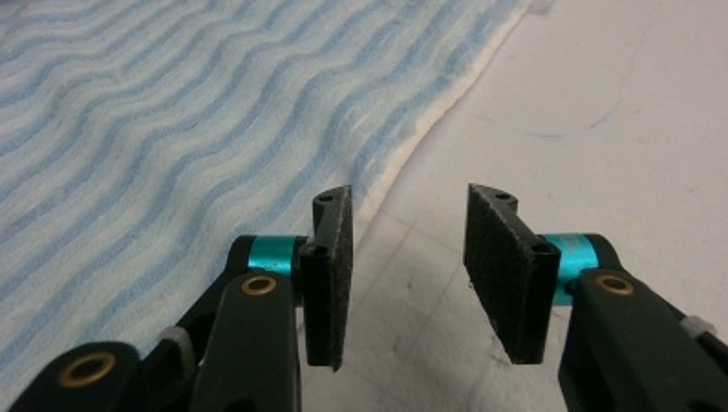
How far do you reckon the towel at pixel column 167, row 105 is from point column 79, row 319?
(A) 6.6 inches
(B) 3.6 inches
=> B
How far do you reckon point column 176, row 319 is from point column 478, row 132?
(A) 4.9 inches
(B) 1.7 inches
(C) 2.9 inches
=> A
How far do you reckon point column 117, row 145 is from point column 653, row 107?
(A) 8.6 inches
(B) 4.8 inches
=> A
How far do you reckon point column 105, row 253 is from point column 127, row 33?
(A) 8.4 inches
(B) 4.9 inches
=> B
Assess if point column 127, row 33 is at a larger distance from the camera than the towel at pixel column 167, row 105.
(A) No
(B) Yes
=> B
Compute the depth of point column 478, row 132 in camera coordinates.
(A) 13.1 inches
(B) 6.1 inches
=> B
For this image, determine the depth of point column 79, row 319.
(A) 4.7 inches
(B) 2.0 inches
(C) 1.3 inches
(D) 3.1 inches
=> A
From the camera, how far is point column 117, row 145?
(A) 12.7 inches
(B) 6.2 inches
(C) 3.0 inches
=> B
